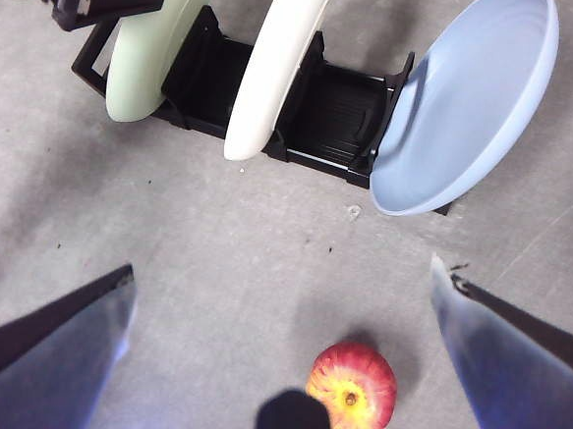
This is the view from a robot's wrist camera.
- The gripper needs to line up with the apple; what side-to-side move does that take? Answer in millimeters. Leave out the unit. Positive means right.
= 11
